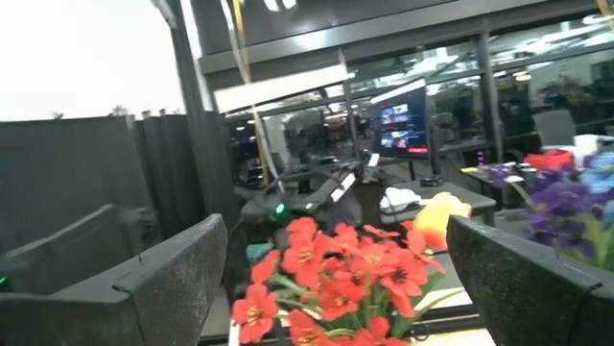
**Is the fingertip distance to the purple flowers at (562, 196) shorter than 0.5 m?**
Yes

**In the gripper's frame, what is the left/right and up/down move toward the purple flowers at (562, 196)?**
Right by 0.214 m and down by 0.061 m

